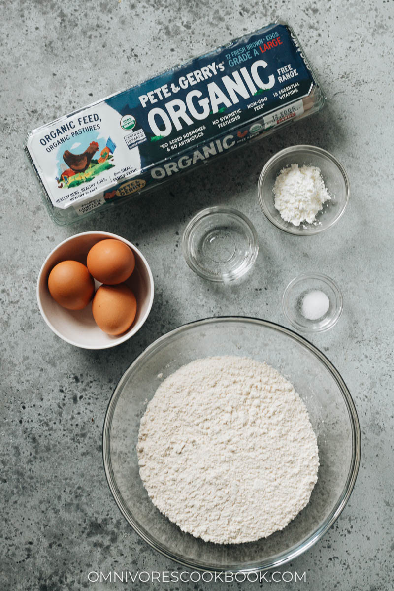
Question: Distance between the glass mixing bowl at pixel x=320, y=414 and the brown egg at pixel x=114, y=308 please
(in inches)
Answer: 9.2in.

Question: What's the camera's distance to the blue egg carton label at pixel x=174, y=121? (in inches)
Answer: 23.0in.

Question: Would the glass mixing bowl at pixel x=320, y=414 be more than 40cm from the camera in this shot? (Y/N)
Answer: Y.

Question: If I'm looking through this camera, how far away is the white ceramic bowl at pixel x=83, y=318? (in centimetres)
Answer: 60.6cm.

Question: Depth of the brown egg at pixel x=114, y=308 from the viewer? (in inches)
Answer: 22.3in.

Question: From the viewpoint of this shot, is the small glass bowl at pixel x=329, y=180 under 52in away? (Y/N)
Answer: Y.

